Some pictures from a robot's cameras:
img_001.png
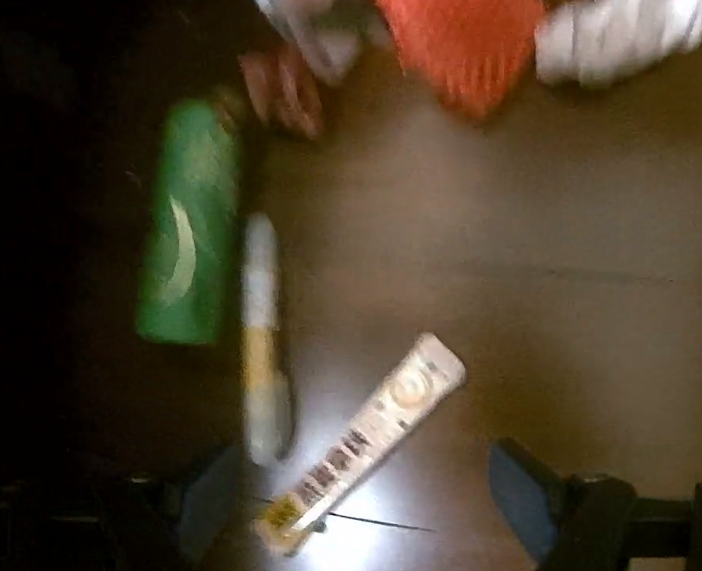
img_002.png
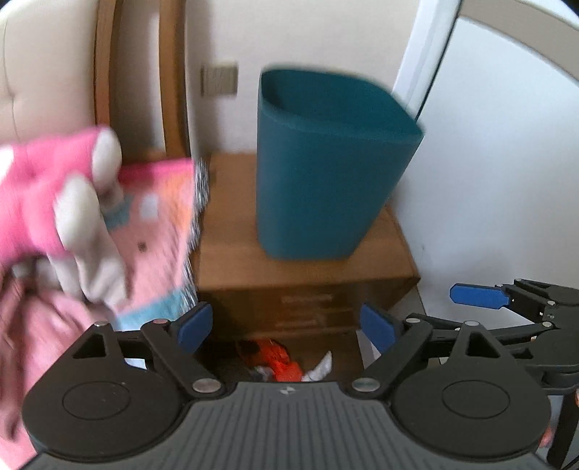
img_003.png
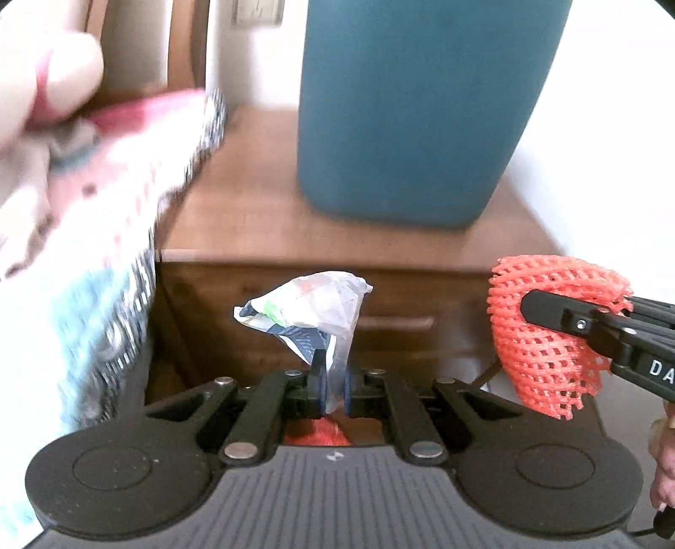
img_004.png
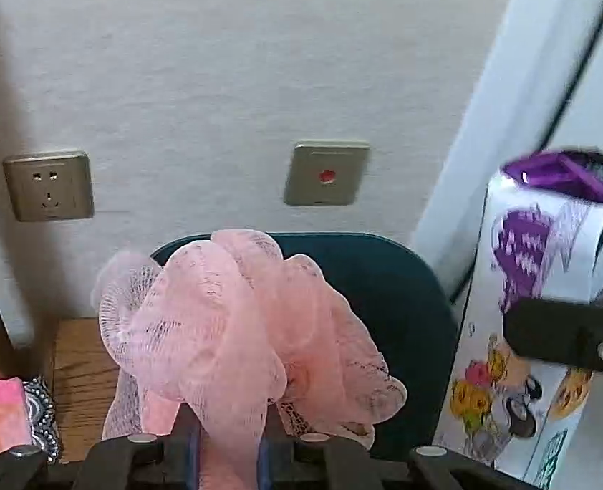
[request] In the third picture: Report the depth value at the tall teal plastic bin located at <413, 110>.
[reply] From the lens, the tall teal plastic bin located at <413, 110> is about 0.215 meters away.
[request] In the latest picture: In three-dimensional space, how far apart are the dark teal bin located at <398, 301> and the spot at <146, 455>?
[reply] In the real scene, the dark teal bin located at <398, 301> and the spot at <146, 455> are separated by 0.342 meters, point to point.
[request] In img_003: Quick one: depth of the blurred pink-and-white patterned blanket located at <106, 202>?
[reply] From where the picture was taken, the blurred pink-and-white patterned blanket located at <106, 202> is about 0.247 meters away.
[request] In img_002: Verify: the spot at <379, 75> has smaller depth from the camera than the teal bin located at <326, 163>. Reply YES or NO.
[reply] NO
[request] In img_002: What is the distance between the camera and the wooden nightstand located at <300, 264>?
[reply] Measured from the camera, the wooden nightstand located at <300, 264> is 0.509 meters away.
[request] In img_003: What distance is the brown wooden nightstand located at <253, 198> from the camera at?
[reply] From the lens, the brown wooden nightstand located at <253, 198> is about 0.298 meters away.
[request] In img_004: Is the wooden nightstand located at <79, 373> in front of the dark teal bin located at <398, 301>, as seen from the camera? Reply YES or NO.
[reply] NO
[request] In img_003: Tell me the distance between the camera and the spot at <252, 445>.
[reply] From where the picture was taken, the spot at <252, 445> is about 0.058 meters away.
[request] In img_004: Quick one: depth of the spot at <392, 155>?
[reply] The spot at <392, 155> sits 0.584 meters from the camera.
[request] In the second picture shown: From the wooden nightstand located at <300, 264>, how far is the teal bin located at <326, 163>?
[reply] Going straight from the wooden nightstand located at <300, 264> to the teal bin located at <326, 163> covers 0.244 meters.
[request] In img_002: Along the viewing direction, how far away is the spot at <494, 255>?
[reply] The z-distance from the camera to the spot at <494, 255> is 0.404 meters.
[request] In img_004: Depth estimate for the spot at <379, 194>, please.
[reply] The camera sees the spot at <379, 194> at a depth of 0.628 meters.
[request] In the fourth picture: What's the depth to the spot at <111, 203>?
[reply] The estimated depth of the spot at <111, 203> from the camera is 0.534 meters.
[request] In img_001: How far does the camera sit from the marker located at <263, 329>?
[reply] The marker located at <263, 329> has a depth from the camera of 0.325 meters.
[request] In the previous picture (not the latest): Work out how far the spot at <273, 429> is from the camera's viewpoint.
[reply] The camera's distance to the spot at <273, 429> comes out to 0.066 meters.
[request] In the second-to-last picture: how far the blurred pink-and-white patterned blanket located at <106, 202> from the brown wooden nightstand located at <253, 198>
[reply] The blurred pink-and-white patterned blanket located at <106, 202> and the brown wooden nightstand located at <253, 198> are 0.155 meters apart.
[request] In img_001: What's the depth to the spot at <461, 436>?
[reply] As far as I can tell, the spot at <461, 436> is 0.305 meters from the camera.
